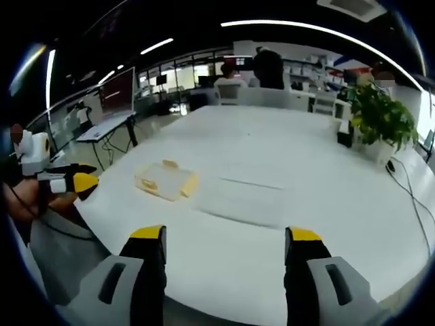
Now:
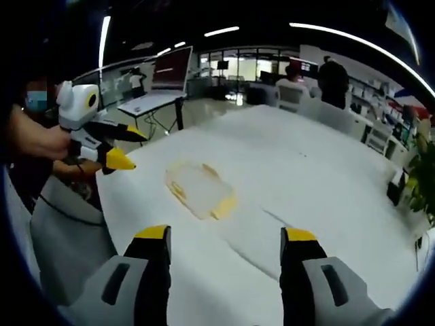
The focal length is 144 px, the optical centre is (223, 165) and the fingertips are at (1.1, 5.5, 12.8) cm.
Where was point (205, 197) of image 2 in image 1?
[172, 185]
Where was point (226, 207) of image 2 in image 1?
[192, 186]
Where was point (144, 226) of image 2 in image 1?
[136, 227]
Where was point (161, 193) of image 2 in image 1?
[134, 194]
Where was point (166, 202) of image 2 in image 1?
[140, 199]
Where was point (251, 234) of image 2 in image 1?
[219, 198]
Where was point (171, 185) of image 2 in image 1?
[142, 183]
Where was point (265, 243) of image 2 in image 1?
[233, 201]
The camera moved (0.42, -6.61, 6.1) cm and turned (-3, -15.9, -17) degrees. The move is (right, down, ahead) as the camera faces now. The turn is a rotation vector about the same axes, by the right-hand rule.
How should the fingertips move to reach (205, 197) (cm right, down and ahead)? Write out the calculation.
Match in image 1: (172, 185)
Lens distortion: small
Corrected for the turn = (172, 185) rotated by (3, 15.9, 17) degrees = (211, 167)
Shift in y = 167 - 197 = -30 px
Pixels from centre = 167 - 165 = 2 px
Depth = (focal length * move down - pixels from centre * move ahead) / shift = (144 * (-6.61) - 2 * 6.1) / (-30) = (-951.84 - 12.2) / (-30) = -964.04 / (-30) = 32.1 cm
Right of the camera ≈ -4.1 cm
Down from the camera ≈ 7.5 cm
From the fingertips = (right, down, depth) - fingertips = (-4.1, 7.5, 32.1) - (1.1, 5.5, 12.8) = (-5.2, 2.0, 19.3) cm
Between the fingers? no
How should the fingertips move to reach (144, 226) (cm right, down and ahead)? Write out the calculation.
Match in image 1: (136, 227)
Lens distortion: too large to triangulate
Estimated depth ≈ 24.3 cm
Right of the camera ≈ -16.2 cm
Down from the camera ≈ 12.5 cm
From the fingertips = (right, down, depth) - fingertips = (-16.2, 12.5, 24.3) - (1.1, 5.5, 12.8) = (-17.3, 7.0, 11.5) cm
Between the fingers? no
